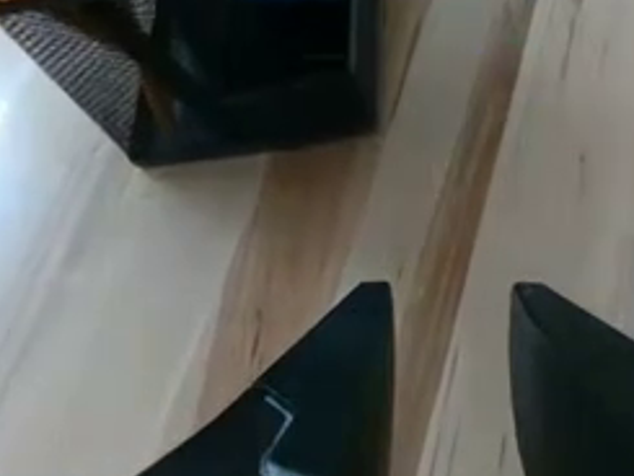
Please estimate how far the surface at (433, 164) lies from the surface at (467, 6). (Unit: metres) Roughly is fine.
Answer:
Around 0.08 metres.
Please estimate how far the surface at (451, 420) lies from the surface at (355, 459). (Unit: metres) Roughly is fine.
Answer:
Around 0.21 metres.
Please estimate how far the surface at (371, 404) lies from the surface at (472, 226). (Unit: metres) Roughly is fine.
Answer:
Around 0.23 metres.
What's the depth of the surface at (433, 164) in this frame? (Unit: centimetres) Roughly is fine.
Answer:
Maybe 32 centimetres.
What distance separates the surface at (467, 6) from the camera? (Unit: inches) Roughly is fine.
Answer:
Roughly 14 inches from the viewpoint.
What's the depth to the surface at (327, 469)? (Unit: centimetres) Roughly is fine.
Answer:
Around 6 centimetres.
